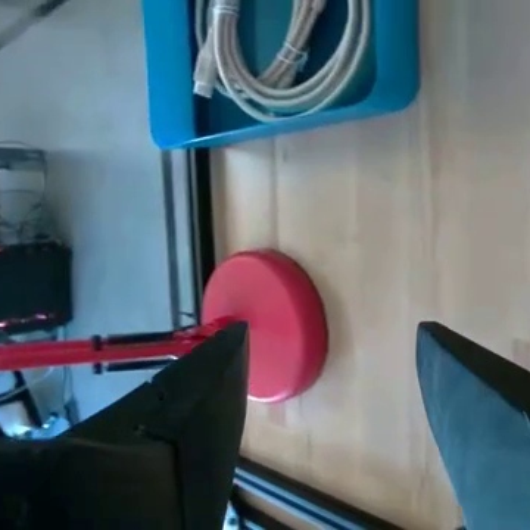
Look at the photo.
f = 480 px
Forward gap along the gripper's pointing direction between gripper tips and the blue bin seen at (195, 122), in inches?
16.4 inches

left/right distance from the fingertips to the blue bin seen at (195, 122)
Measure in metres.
0.109 metres left

